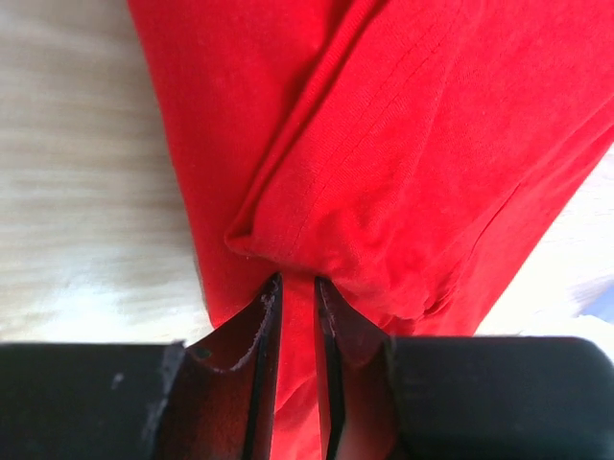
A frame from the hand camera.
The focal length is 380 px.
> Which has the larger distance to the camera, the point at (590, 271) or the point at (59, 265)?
point at (590, 271)
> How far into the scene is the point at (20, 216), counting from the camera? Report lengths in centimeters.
8.9
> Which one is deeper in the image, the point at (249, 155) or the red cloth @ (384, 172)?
red cloth @ (384, 172)
